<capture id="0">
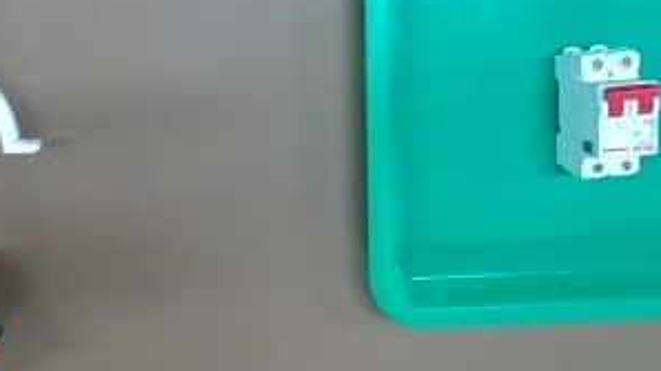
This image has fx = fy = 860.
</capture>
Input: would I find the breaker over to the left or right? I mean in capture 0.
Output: right
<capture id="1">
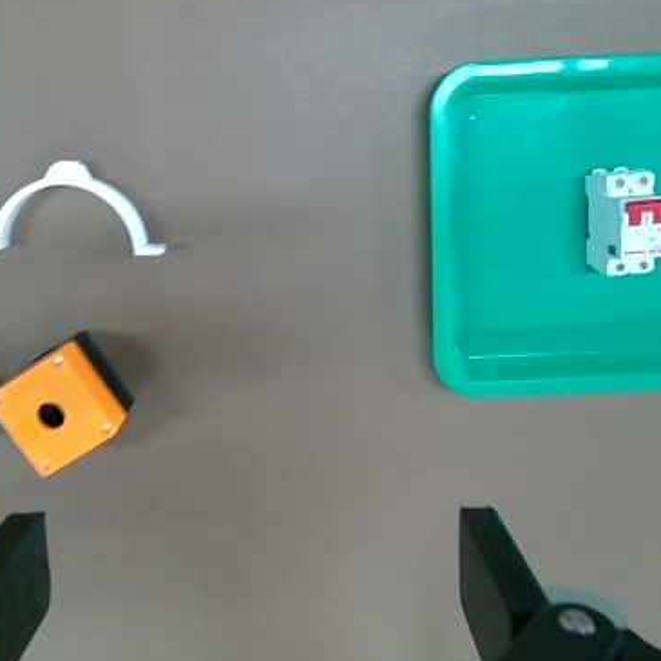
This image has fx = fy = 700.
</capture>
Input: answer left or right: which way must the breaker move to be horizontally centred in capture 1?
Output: left
